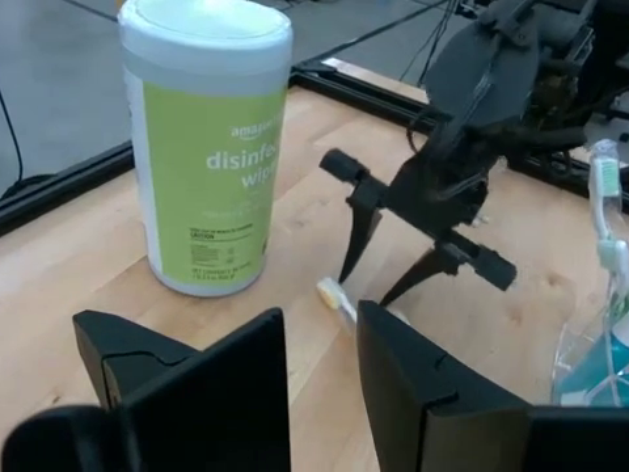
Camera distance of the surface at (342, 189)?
53.6 cm

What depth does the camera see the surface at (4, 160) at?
192.6 cm

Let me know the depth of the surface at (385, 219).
50.2 cm

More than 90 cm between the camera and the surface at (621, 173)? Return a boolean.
False

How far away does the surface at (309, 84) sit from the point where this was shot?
75.0 cm

